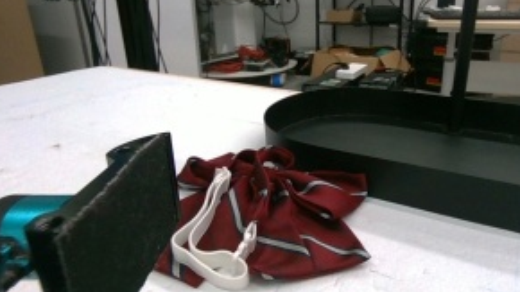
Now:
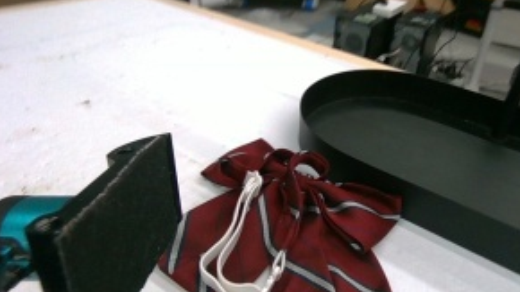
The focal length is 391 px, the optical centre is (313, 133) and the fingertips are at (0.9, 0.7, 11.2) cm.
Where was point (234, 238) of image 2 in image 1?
[206, 219]
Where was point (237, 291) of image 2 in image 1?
[210, 260]
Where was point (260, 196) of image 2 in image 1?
[230, 190]
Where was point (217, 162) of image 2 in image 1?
[187, 164]
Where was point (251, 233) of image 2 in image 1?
[224, 220]
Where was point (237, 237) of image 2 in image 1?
[209, 219]
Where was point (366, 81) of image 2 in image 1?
[326, 99]
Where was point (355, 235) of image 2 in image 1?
[324, 205]
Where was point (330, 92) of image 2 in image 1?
[294, 112]
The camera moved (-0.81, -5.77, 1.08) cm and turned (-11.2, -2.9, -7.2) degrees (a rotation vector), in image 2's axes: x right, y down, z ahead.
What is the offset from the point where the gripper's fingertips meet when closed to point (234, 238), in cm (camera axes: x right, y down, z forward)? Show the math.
Same point in image 1: (206, 219)
Lens distortion: small
Corrected for the turn = (206, 219) rotated by (11.2, 2.9, 7.2) degrees = (224, 129)
Shift in y = 129 − 238 = -109 px
Pixels from centre = 129 − 133 = -4 px
Depth = (focal length × move down − pixels from centre × move ahead) / shift = (391 × (-5.77) − (-4) × 1.08) / (-109) = (-2256.07 − (-4.32)) / (-109) = -2251.75 / (-109) = 20.7 cm
Right of the camera = (x − centre x) × depth / focal length = (234 − 313) × 20.7 / 391 = -4.2 cm
Down from the camera = (y − centre y) × depth / focal length = (238 − 133) × 20.7 / 391 = 5.6 cm
From the fingertips = (right, down, depth) − fingertips = (-4.2, 5.6, 20.7) − (0.9, 0.7, 11.2) = (-5.1, 4.9, 9.5) cm
If I closed now, would that point be between the fingertips? no
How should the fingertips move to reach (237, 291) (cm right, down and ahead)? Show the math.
Same point in image 1: (210, 260)
Lens distortion: small
Corrected for the turn = (210, 260) rotated by (11.2, 2.9, 7.2) degrees = (225, 167)
Shift in y = 167 − 291 = -124 px
Pixels from centre = 167 − 133 = 34 px
Depth = (focal length × move down − pixels from centre × move ahead) / shift = (391 × (-5.77) − 34 × 1.08) / (-124) = (-2256.07 − 36.72) / (-124) = -2292.79 / (-124) = 18.5 cm
Right of the camera = (x − centre x) × depth / focal length = (237 − 313) × 18.5 / 391 = -3.6 cm
Down from the camera = (y − centre y) × depth / focal length = (291 − 133) × 18.5 / 391 = 7.5 cm
From the fingertips = (right, down, depth) − fingertips = (-3.6, 7.5, 18.5) − (0.9, 0.7, 11.2) = (-4.5, 6.8, 7.3) cm
If I closed now, would that point be between the fingertips? no
